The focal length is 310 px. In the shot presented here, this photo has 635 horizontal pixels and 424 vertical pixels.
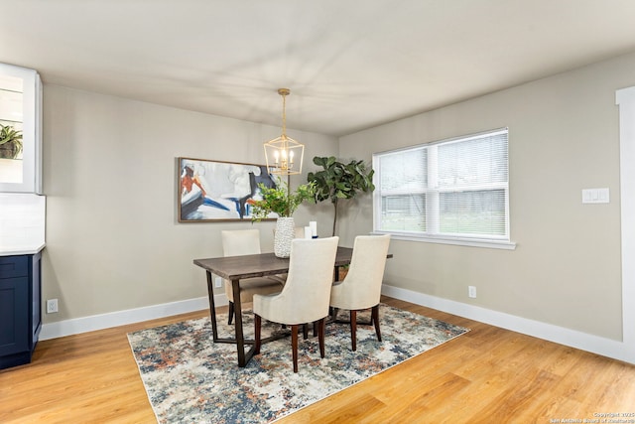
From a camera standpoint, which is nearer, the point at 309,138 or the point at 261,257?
the point at 261,257

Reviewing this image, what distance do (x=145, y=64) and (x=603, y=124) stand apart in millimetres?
3810

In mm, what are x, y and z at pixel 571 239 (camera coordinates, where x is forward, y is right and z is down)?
(2760, 2231, 244)

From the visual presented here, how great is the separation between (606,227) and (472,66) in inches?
67.8

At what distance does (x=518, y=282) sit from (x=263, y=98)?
3232 mm

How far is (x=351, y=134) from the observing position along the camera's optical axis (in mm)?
5043

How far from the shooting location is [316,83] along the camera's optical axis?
3.04 m

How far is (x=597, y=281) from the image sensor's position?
2621mm

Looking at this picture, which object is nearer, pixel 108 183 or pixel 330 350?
pixel 330 350

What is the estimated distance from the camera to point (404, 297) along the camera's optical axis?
13.7 feet

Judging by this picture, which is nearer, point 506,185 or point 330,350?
point 330,350

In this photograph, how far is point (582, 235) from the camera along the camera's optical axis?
2695mm

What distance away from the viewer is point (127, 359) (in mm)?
2559

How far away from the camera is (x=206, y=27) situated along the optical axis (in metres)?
2.12

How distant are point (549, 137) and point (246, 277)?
295cm

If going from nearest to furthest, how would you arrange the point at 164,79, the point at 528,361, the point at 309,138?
the point at 528,361
the point at 164,79
the point at 309,138

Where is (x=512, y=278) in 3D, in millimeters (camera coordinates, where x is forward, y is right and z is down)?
(3156, 1955, 667)

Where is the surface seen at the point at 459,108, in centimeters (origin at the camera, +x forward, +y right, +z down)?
(360, 163, -118)

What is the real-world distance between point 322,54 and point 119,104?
235cm

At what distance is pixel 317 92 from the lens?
3271 millimetres

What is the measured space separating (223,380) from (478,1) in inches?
116

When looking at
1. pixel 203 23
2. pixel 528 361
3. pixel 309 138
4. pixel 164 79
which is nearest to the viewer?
pixel 203 23

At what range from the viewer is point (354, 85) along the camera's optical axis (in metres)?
3.10
